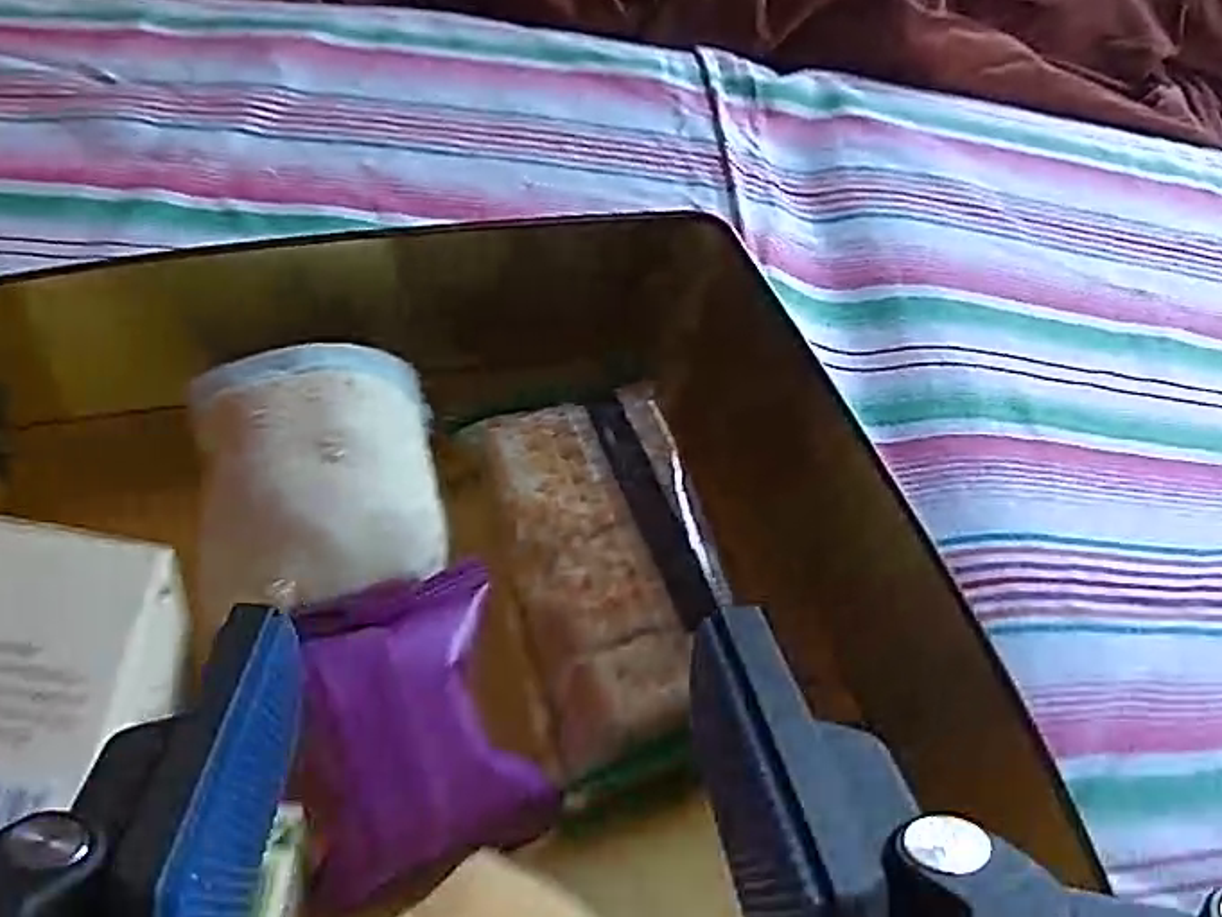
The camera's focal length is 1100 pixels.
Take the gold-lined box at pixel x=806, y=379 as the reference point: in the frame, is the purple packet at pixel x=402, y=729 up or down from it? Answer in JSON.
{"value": "down"}
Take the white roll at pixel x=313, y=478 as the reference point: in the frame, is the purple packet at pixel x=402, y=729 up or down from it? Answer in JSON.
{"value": "down"}
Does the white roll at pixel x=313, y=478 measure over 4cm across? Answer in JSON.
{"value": true}
